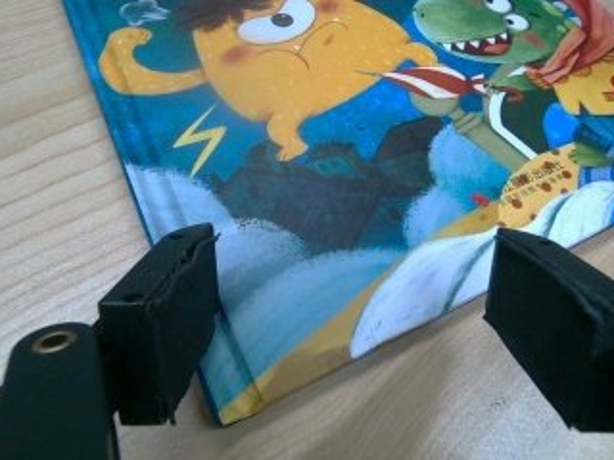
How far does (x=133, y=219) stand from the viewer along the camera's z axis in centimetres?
11.4

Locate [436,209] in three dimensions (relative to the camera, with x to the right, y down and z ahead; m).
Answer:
(0.035, -0.006, 0.114)

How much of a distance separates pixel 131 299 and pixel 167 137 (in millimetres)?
69

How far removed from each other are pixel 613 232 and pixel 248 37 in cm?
14.3

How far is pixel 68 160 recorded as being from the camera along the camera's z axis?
0.128 meters

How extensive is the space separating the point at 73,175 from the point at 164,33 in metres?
0.064

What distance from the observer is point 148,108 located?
0.127 m

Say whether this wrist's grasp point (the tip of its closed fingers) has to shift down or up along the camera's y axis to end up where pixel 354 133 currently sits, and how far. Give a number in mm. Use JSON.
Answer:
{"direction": "up", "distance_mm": 37}

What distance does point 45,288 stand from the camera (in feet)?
0.355

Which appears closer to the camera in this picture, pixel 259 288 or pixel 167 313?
pixel 167 313

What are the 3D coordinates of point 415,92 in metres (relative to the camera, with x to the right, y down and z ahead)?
(0.037, -0.047, 0.143)

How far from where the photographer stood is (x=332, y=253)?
10.3cm

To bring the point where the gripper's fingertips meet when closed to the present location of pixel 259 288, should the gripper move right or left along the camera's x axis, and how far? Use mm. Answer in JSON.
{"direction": "left", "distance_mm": 22}

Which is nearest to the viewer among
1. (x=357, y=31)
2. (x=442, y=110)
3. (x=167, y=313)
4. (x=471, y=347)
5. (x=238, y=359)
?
(x=167, y=313)

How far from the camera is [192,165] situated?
11.5 centimetres

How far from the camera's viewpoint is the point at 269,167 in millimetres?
116

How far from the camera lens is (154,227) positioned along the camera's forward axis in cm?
10.6

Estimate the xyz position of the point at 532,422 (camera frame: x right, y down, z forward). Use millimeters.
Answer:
(57, 49, 104)

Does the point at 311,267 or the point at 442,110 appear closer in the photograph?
the point at 311,267

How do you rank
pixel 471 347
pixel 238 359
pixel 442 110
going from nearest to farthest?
pixel 238 359
pixel 471 347
pixel 442 110

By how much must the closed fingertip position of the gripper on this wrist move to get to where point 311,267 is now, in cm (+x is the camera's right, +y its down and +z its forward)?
(-1.0, 0.1, -1.3)

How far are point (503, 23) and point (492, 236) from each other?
114 mm

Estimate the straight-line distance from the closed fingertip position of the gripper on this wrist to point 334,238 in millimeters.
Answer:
11

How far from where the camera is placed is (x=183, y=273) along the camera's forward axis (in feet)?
0.244

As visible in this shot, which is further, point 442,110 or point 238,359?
point 442,110

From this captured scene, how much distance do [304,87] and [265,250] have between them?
0.213ft
